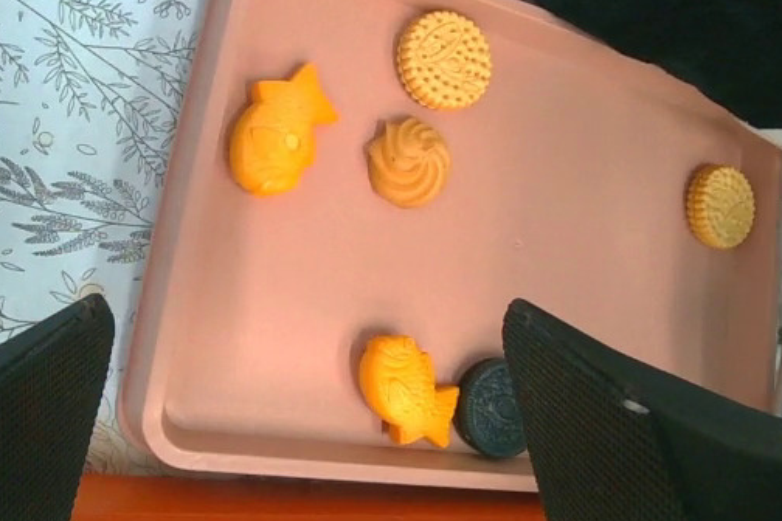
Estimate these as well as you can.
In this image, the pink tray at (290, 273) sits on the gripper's left.
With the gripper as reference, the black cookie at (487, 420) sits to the right.
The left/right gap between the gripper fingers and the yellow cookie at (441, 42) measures 6 cm to the right.
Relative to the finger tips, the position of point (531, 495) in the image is lower.
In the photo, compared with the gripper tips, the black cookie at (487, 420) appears lower.
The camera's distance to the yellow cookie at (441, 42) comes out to 31 cm.
